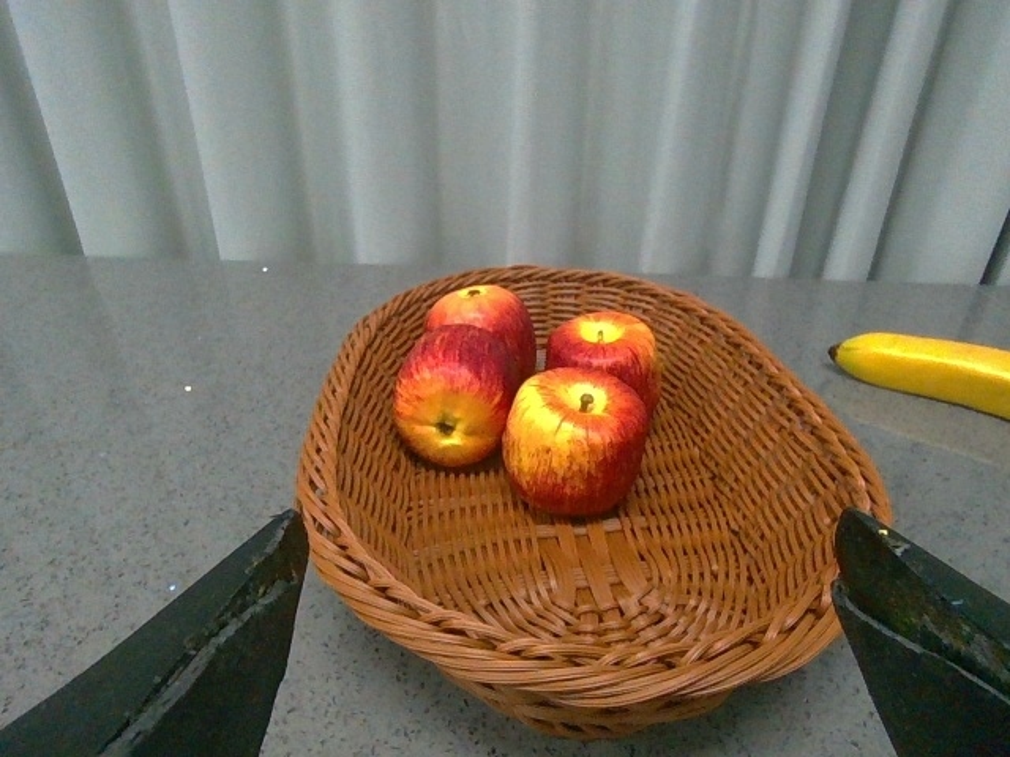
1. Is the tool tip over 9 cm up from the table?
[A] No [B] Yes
B
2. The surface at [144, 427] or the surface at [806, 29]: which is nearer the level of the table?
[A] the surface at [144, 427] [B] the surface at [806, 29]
A
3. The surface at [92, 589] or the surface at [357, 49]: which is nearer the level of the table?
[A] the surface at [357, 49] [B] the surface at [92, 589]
B
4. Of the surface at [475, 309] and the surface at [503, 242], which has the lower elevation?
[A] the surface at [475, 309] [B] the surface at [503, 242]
B
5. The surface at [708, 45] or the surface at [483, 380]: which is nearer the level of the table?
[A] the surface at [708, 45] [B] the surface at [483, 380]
B
